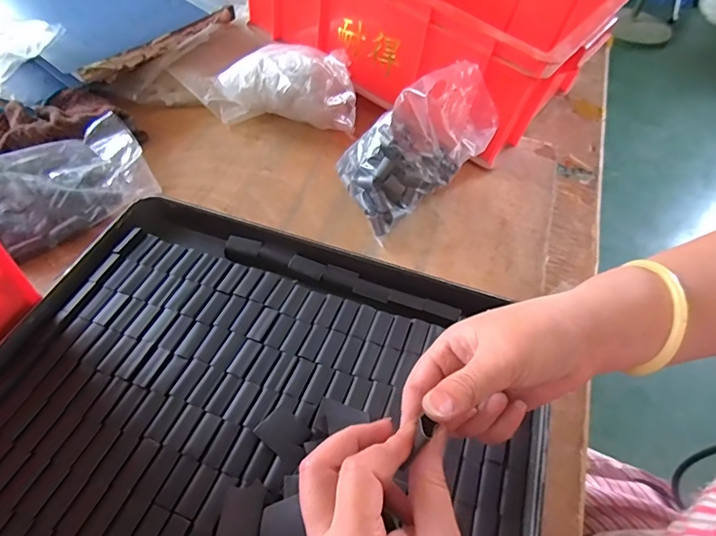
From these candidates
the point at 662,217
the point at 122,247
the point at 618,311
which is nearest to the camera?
the point at 618,311

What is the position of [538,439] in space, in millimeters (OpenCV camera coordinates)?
(127, 121, 333)

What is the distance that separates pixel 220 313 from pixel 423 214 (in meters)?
0.229

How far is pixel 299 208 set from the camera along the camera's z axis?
0.490 metres

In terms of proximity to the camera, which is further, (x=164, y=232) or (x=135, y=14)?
(x=135, y=14)

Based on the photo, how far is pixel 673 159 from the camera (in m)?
1.793

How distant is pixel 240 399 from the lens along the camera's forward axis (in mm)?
342

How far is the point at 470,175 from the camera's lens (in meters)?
0.532

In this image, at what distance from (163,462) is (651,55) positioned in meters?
2.812

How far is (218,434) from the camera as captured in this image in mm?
324

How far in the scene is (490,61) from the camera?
0.459 m

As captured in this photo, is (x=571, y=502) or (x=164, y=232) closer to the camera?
(x=571, y=502)

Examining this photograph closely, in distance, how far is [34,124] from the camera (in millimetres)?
486

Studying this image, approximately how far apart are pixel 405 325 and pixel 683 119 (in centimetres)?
211.1

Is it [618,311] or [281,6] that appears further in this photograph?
[281,6]

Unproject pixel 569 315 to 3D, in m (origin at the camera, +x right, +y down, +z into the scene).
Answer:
(0.121, 0.027, 0.270)

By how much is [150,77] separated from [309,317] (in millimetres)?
394

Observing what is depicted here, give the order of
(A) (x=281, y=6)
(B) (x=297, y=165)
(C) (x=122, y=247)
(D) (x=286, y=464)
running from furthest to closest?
(A) (x=281, y=6), (B) (x=297, y=165), (C) (x=122, y=247), (D) (x=286, y=464)

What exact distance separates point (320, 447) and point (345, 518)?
1.55 inches

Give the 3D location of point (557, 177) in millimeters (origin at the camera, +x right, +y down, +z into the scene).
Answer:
(240, -108, 569)

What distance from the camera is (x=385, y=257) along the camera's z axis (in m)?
0.452

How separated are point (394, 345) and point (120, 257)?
0.249 meters

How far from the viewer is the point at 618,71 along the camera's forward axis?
2095mm
